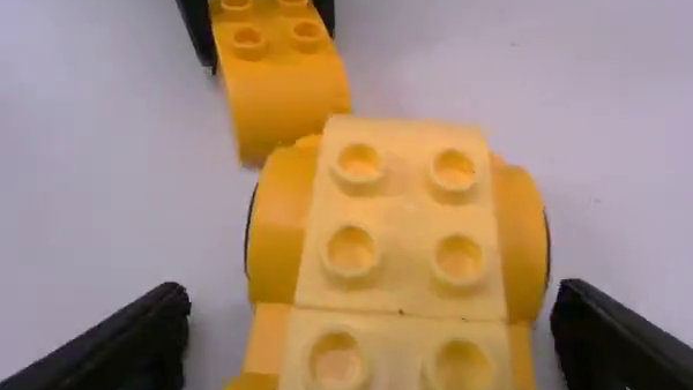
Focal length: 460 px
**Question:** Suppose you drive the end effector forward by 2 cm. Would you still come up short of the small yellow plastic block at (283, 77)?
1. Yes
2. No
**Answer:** 1

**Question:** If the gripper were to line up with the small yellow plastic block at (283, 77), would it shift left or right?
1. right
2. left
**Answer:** 2

